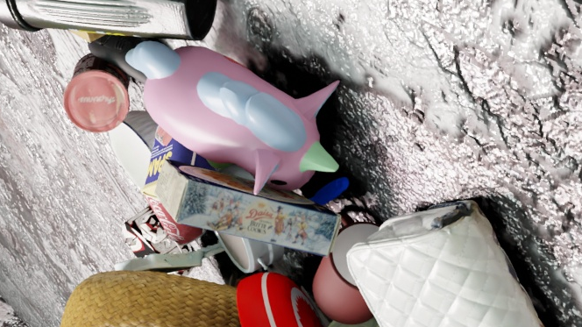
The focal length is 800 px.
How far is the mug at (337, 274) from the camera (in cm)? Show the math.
Endpoints: (347, 216), (341, 323)
Actual size ≈ 10.3 cm
Size in pixels = √((347 − 341)² + (323 − 216)²) = 107 px
Distance from the camera = focal length × actual size / size in pixels = 800 × 10.3 / 107 = 77.0 cm
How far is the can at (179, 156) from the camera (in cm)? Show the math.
Endpoints: (158, 128), (216, 169)
Actual size ≈ 7.8 cm
Size in pixels = √((216 − 158)² + (169 − 128)²) = 71 px
Distance from the camera = focal length × actual size / size in pixels = 800 × 7.8 / 71 = 87.9 cm
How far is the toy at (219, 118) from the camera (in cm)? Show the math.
Endpoints: (127, 54), (336, 169)
Actual size ≈ 21.7 cm
Size in pixels = √((336 − 127)² + (169 − 54)²) = 239 px
Distance from the camera = focal length × actual size / size in pixels = 800 × 21.7 / 239 = 72.6 cm
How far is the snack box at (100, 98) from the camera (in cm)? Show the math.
Endpoints: (90, 53), (90, 132)
Actual size ≈ 9.2 cm
Size in pixels = 132 − 53 = 79 px
Distance from the camera = focal length × actual size / size in pixels = 800 × 9.2 / 79 = 93.2 cm
